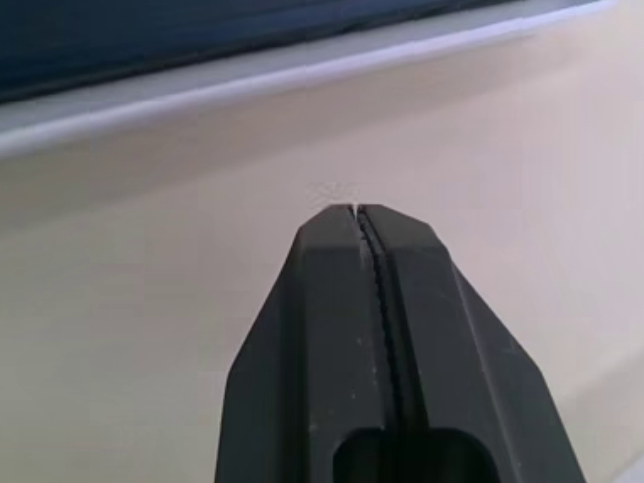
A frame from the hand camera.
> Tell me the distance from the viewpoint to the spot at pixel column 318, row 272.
7.4 centimeters
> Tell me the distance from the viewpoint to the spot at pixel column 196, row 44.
9.3 centimeters
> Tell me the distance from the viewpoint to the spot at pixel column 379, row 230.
8.3 centimeters
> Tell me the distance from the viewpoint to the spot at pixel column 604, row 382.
16.3 centimeters
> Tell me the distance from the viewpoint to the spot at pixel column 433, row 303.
7.1 centimeters
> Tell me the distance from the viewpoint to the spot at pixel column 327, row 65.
11.1 centimeters
